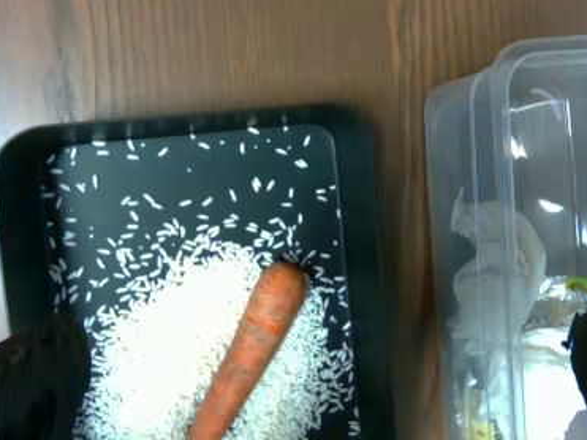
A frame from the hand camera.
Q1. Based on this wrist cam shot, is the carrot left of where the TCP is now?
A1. Yes.

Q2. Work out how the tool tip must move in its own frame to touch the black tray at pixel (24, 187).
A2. Left: 155 mm, down: 58 mm, forward: 157 mm.

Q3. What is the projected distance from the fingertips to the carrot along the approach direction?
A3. 136 mm.

